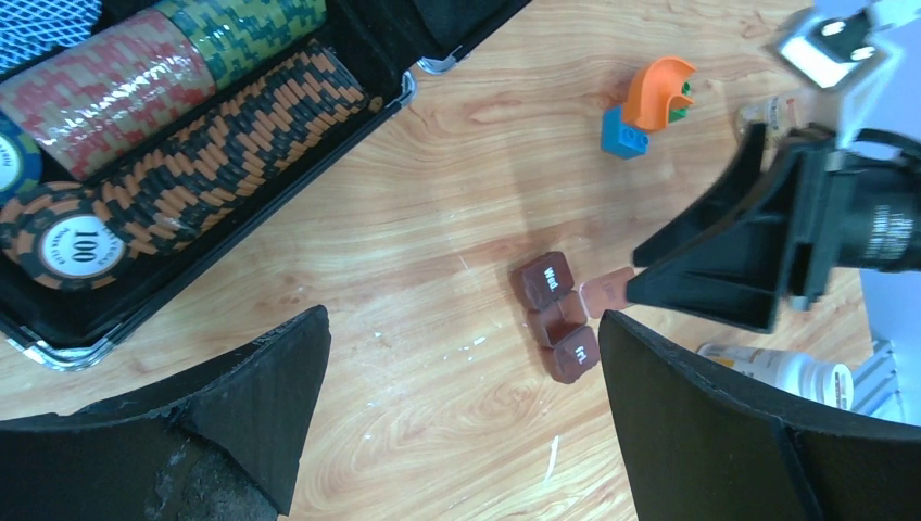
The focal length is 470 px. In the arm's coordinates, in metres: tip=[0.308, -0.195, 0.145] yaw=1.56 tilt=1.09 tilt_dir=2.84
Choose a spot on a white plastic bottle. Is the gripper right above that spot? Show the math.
White plastic bottle: at (810, 379)
Going straight down, the gripper lands at: (349, 319)
Error right in the image ≈ 0.321 m
Error up in the image ≈ -0.041 m
Image right, in the arm's axes = (cos(yaw), sin(yaw)) = (cos(1.56), sin(1.56)) = (0.011, 1.000)
Image up, in the arm's axes = (-sin(yaw), cos(yaw)) = (-1.000, 0.011)
Move = error right × image right + error up × image up = 0.321 × (0.011, 1.000) + (-0.041) × (-1.000, 0.011) = (0.045, 0.321) m
New position = tip + move = (0.308, -0.195) + (0.045, 0.321) = (0.353, 0.126) m
Distance to move = √(0.045² + 0.321²) = 0.324 m
Lined up (within 0.02 m)? 0.324 ≥ 0.02, so no
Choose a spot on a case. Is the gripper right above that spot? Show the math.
Case: at (385, 35)
Going straight down, the gripper lands at: (349, 319)
Error right in the image ≈ 0.000 m
Error up in the image ≈ 0.148 m
Image right, in the arm's axes = (cos(yaw), sin(yaw)) = (cos(1.56), sin(1.56)) = (0.011, 1.000)
Image up, in the arm's axes = (-sin(yaw), cos(yaw)) = (-1.000, 0.011)
Move = error right × image right + error up × image up = 0.000 × (0.011, 1.000) + 0.148 × (-1.000, 0.011) = (-0.148, 0.002) m
New position = tip + move = (0.308, -0.195) + (-0.148, 0.002) = (0.160, -0.193) m
Distance to move = √((-0.148)² + 0.002²) = 0.148 m
Lined up (within 0.02 m)? 0.148 ≥ 0.02, so no
